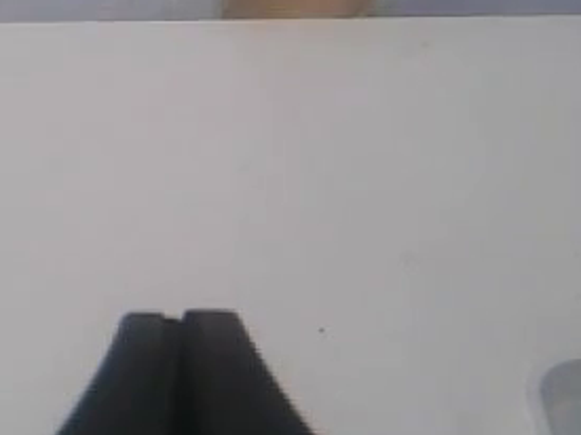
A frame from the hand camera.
Query: Where along the depth axis is the spot at x=493, y=11, counting from the camera? Roughly is fine.
Result: 76 cm from the camera.
Query: Quick one: depth of the spot at x=522, y=351? Roughly is fine.
Result: Close to 44 cm.
Query: Are the camera and the spot at x=410, y=326 separated by more than 70 cm? Yes or no?
Result: no
Query: Is the spot at x=229, y=400 out past 4.9 cm from the camera? Yes or no?
Result: yes
Query: Tell me the distance from the camera to the spot at x=271, y=91. Roughly is fine.
Result: Estimated at 64 cm.
Query: Which one is deeper in the image, the spot at x=271, y=58 or the spot at x=550, y=220?
Result: It would be the spot at x=271, y=58.
Query: What's the as-the-crow-flies distance from the spot at x=229, y=400 to the spot at x=522, y=351? Roughly is fine.
Result: The distance is about 36 cm.
